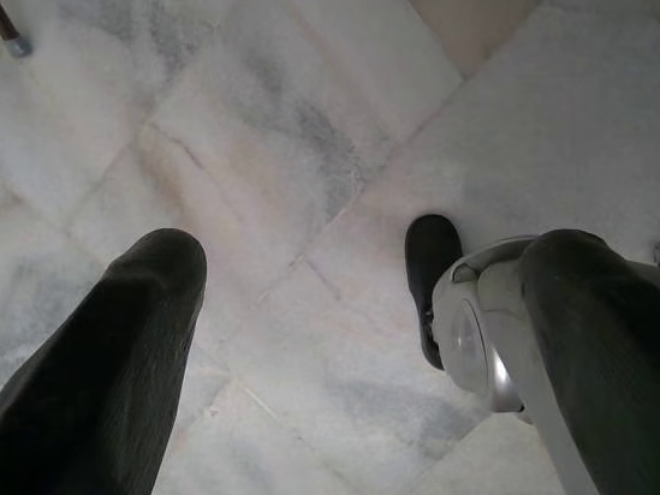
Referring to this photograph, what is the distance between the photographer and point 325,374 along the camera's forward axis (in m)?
0.642

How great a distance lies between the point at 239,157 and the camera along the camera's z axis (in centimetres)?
61.8

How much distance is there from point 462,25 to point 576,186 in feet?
0.784

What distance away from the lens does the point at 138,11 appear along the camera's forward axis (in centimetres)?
62.1

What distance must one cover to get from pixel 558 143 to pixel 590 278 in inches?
21.89

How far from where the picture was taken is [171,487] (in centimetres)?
68.9

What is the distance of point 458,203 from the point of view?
59.3cm

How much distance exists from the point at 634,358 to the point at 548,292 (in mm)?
25

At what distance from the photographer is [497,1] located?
565mm

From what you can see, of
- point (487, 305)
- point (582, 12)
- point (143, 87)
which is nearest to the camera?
point (487, 305)

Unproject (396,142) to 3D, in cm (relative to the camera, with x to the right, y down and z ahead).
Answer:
(8.2, -13.0, 59.2)

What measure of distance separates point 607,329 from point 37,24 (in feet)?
2.568

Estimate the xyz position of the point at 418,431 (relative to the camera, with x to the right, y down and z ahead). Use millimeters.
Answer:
(116, 241, 636)

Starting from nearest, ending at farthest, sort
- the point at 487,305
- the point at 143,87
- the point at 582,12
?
the point at 487,305, the point at 582,12, the point at 143,87

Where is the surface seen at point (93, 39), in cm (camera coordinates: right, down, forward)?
(-31.8, -28.1, 63.4)

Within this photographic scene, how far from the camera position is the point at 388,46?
0.585 m

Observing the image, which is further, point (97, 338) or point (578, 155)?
point (578, 155)

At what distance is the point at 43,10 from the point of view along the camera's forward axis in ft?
2.091

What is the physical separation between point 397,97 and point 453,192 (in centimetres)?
13.6

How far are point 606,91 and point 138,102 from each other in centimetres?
58.0

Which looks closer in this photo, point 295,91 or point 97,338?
point 97,338

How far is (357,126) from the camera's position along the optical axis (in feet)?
1.953

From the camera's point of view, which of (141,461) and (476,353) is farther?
(476,353)
